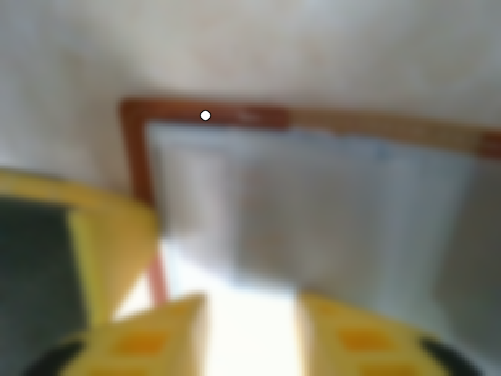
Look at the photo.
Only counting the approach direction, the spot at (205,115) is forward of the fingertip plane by three centimetres.
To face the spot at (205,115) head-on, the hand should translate one centimetre left and five centimetres up.
